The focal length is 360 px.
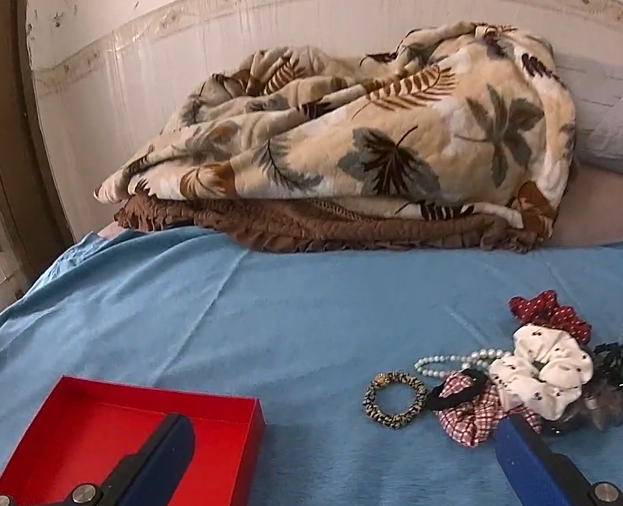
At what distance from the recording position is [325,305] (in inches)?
17.11

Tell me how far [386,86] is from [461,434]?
0.55m

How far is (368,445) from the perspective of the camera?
25.1 centimetres

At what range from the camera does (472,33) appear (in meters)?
0.60

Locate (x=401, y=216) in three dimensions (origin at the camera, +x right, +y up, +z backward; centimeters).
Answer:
(13.6, 5.7, -53.1)

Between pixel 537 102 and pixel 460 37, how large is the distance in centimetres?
27.0

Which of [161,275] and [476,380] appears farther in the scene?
[161,275]

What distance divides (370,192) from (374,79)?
11.22 inches

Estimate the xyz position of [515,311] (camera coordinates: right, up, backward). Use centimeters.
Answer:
(22.4, -5.8, -34.0)

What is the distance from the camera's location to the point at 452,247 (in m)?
0.54

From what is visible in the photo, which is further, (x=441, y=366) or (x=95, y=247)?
(x=95, y=247)

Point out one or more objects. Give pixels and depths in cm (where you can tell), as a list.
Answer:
- red dotted scrunchie (551, 313): 32.2 cm
- white scrunchie (546, 371): 22.5 cm
- red checked scrunchie (471, 417): 23.4 cm
- pearl bracelet (456, 362)
- crumpled leaf-print blanket (350, 135): 50.3 cm
- leopard-print band (396, 400)

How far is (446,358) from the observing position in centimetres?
32.2

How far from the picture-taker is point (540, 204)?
49.0 cm

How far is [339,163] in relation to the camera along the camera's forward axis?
1.641 feet

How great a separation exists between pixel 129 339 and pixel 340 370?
10.89 inches

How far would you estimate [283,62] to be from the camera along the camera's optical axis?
0.71m

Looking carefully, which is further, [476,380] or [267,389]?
[267,389]
